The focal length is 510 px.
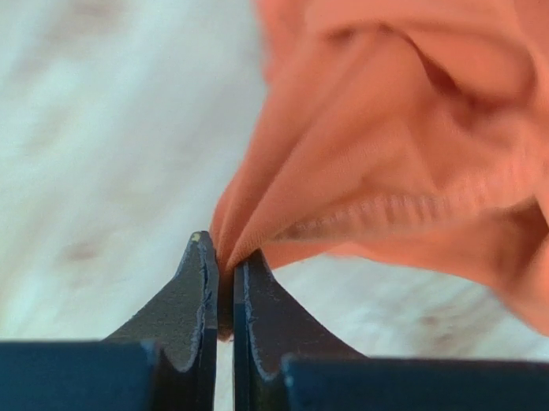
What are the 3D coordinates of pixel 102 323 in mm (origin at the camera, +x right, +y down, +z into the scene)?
(-114, 78, 332)

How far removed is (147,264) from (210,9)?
15.6 centimetres

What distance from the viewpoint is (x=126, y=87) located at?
29.9cm

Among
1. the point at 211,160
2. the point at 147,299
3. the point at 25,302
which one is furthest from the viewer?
the point at 25,302

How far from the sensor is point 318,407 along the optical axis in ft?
0.105

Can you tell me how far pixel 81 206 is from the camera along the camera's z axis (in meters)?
0.323

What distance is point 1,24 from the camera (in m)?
0.321

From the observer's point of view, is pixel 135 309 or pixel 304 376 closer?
pixel 304 376

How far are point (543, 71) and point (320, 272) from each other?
0.140 meters

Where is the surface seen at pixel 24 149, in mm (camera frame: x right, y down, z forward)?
(-169, -37, 330)

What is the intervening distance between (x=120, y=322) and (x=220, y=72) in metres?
0.172

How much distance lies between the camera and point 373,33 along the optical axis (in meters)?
0.215

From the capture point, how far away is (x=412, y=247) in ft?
0.816

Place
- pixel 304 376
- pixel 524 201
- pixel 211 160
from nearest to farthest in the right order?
pixel 304 376
pixel 524 201
pixel 211 160

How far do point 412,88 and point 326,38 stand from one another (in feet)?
0.137

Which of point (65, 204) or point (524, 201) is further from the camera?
point (65, 204)

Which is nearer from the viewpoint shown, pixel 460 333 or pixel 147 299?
pixel 460 333

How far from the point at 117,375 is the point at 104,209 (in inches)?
11.90

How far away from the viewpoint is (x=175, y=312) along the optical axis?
8.7cm

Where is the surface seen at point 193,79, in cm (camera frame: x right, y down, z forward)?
(-4.6, -7.2, 28.6)

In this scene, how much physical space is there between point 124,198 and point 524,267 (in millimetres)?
219

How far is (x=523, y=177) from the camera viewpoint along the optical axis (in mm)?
217

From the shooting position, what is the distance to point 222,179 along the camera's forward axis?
11.40 inches
